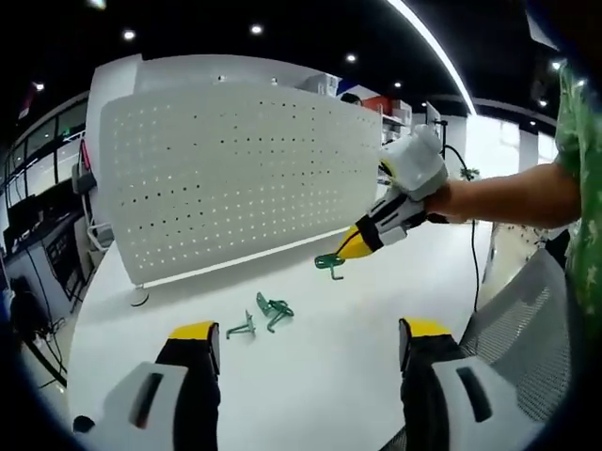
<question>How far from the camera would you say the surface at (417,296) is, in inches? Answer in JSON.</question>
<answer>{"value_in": 12.3}</answer>
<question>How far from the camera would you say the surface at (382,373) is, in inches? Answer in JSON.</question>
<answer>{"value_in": 7.3}</answer>
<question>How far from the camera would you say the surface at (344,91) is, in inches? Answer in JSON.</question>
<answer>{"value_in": 127.5}</answer>
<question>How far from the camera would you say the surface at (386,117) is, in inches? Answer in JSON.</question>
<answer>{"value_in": 129.6}</answer>
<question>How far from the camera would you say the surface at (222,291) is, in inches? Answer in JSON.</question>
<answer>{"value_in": 12.9}</answer>
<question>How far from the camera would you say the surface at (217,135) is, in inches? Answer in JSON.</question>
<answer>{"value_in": 12.0}</answer>
